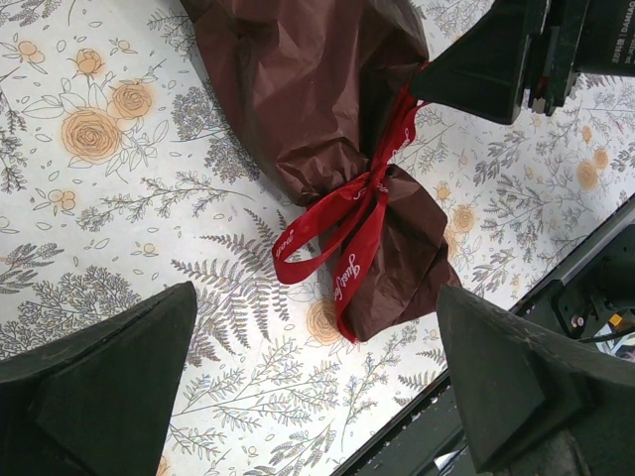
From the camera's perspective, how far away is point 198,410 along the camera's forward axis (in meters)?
0.325

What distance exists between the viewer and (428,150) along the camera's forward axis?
44.0 centimetres

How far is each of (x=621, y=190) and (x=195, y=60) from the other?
56.2 cm

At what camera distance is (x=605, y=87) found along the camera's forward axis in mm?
576

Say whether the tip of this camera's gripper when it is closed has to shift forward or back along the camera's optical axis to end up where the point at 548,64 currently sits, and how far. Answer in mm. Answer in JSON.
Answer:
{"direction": "forward", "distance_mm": 99}

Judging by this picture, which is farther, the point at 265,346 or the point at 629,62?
the point at 265,346

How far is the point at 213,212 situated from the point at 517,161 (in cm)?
35.5

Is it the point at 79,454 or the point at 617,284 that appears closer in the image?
the point at 79,454

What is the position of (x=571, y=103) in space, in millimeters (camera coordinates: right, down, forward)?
(329, -174, 543)

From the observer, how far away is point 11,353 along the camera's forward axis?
28.2 centimetres

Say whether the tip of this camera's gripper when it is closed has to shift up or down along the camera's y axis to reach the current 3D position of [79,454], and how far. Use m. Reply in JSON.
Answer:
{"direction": "down", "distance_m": 0.020}

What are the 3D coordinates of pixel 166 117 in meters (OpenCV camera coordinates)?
(-0.119, -0.095, 0.338)

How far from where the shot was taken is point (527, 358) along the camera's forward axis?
8.6cm

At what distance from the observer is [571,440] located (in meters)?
0.071

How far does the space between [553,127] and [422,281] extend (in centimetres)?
30.6

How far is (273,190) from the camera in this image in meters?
0.368

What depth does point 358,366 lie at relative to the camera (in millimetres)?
384

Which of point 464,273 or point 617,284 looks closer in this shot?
point 464,273

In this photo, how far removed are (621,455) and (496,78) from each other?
0.800 feet

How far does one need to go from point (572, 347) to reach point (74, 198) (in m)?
0.320

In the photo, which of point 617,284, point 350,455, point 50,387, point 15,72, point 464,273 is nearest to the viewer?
point 50,387

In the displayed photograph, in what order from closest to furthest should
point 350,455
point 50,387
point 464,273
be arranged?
point 50,387, point 350,455, point 464,273

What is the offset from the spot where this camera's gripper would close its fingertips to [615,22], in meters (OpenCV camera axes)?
(0.152, -0.131, 0.065)

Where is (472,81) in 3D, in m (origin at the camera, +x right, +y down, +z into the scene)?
(0.098, -0.099, 0.268)

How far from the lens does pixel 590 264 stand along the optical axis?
513 mm

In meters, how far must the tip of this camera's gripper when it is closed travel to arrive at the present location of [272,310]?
0.215

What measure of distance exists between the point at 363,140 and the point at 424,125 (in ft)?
0.387
